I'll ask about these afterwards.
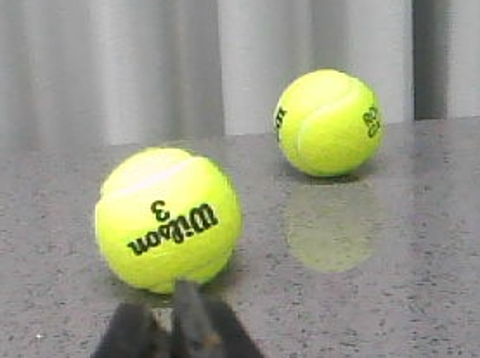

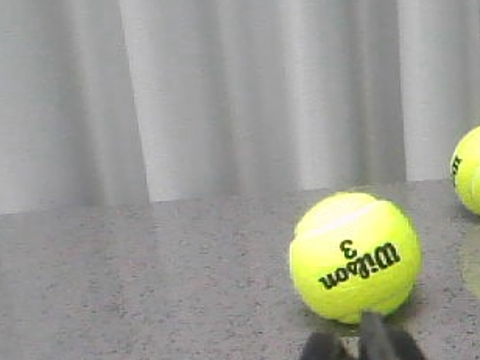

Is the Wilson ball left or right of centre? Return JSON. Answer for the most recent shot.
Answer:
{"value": "right"}
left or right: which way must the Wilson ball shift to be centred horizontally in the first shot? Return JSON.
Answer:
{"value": "right"}
